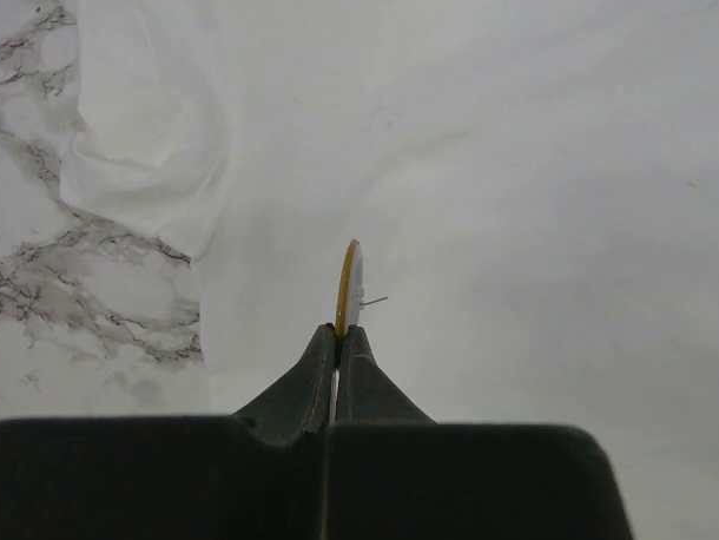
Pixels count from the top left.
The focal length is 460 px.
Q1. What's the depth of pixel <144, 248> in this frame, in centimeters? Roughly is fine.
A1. 32 cm.

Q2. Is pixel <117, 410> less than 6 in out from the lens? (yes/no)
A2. No.

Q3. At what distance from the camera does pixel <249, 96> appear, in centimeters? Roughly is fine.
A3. 28 cm.

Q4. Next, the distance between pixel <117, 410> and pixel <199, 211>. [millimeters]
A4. 169 mm.

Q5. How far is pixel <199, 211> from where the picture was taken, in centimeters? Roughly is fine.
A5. 30 cm.

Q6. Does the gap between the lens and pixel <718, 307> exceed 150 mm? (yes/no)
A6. Yes.

